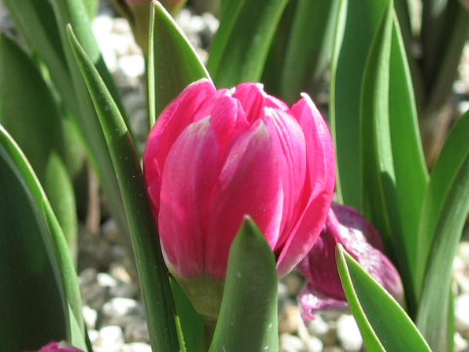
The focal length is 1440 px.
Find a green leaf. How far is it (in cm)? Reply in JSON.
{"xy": [405, 146], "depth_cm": 46.9}
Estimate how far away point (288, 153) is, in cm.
33.6
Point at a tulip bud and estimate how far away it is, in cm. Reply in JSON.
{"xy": [235, 180], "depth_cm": 33.2}
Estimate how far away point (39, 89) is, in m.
0.525
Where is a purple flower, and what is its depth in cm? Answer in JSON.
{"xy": [326, 265], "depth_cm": 41.8}
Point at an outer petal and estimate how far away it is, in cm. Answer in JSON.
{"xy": [312, 185], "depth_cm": 34.0}
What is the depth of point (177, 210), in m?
0.338
